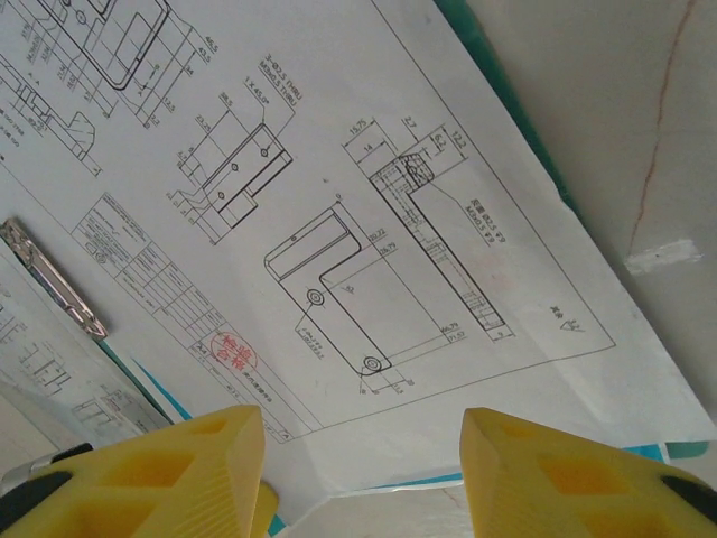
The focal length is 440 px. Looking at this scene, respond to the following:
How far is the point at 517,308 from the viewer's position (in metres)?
0.140

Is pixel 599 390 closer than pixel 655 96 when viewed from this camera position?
No

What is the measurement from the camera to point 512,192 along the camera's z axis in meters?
0.121

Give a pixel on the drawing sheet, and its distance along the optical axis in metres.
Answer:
[335,223], 0.150 metres

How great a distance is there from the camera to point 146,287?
0.214m

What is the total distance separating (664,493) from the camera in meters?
0.060

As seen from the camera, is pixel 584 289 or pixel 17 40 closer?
pixel 584 289

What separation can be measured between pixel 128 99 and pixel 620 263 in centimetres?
17.0

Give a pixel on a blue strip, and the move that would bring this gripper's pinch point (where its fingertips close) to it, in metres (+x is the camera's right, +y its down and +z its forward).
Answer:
(446, 479), offset (0.040, 0.062, 0.106)

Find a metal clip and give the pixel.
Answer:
(56, 280)

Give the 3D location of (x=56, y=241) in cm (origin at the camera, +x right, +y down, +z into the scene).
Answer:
(-15.5, -1.4, 22.5)

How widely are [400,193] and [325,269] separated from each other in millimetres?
44

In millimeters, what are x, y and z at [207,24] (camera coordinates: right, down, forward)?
(-44, -73, 131)

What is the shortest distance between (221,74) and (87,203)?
0.345 ft

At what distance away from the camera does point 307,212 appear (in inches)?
5.98

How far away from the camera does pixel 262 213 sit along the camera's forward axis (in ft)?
0.525

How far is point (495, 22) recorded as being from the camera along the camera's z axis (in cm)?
10.2

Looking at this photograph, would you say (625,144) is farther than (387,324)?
No

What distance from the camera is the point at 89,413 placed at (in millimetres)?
329

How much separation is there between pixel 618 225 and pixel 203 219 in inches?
5.60
